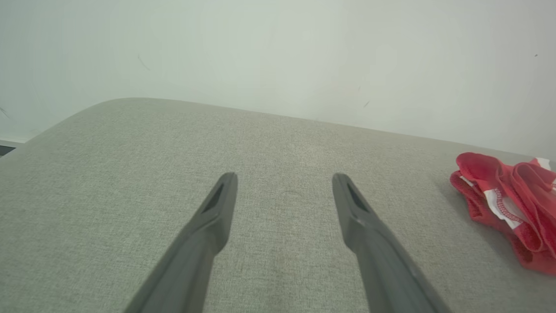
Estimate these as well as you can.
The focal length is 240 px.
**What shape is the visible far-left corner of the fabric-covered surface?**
Rounded

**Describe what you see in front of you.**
A bunched-up red cloth with white parts lies at the right on a grey-green fabric-like surface, with a pale wall behind and two dark gripper fingers in the foreground.

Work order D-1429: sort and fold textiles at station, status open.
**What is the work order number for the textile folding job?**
The work order number is D-1429.

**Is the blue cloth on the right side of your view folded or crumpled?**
The cloth on the right is red, not blue, and it looks crumpled.

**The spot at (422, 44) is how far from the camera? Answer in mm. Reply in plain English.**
Looking through the camera, the spot at (422, 44) is about 567 mm away.

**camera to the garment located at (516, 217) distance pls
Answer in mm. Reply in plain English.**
The estimated depth of the garment located at (516, 217) from the camera is 218 mm.

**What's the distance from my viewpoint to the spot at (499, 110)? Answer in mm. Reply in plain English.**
The spot at (499, 110) has a depth from the camera of 642 mm.

